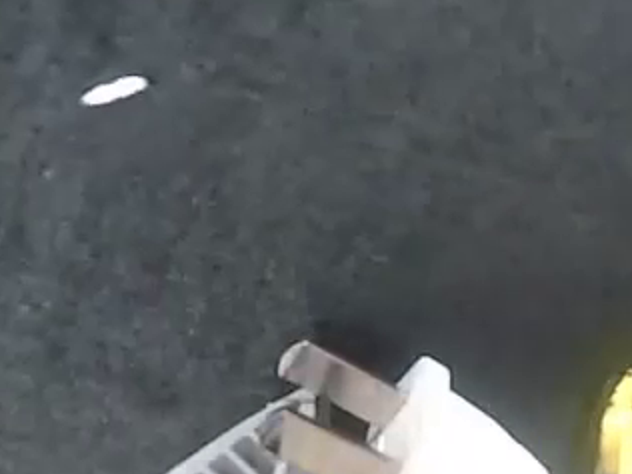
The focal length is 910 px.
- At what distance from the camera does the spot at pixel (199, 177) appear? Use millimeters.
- about 118 millimeters
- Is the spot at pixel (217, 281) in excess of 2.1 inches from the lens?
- yes
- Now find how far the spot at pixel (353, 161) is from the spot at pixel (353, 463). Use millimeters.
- about 37 millimeters
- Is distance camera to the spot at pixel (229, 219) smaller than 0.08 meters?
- no
